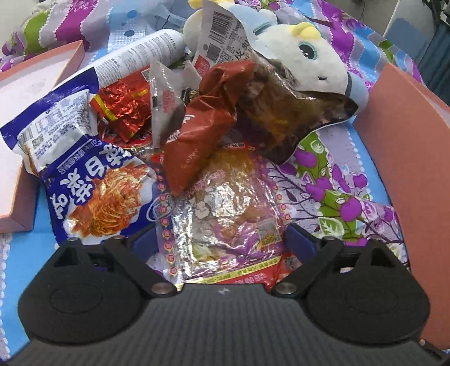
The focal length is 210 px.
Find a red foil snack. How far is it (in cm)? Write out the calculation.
Position in the image: (210, 115)
Edge pixels: (185, 112), (224, 134)
Span in the image = sqrt((224 - 185)**2 + (134 - 112)**2) = 45 px
Physical span ~ 3.6 cm
Distance from the camera = focal length * physical span / span in the image = 210 * 3.6 / 45 = 16.8 cm
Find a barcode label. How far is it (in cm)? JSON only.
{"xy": [222, 22], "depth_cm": 16.6}
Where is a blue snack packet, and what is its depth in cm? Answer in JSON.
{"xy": [103, 193], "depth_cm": 14.3}
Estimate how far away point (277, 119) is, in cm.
16.4
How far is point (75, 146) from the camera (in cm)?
13.1
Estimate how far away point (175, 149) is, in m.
0.15
